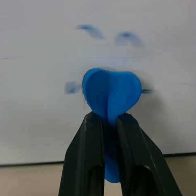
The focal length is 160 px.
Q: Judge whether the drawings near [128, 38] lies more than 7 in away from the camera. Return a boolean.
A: False
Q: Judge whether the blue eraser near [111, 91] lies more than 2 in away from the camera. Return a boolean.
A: True
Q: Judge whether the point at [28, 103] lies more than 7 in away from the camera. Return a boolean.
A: False
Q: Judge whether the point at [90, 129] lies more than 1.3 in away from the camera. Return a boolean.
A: True
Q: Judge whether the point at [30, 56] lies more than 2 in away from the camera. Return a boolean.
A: True
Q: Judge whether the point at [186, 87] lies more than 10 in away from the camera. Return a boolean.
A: False
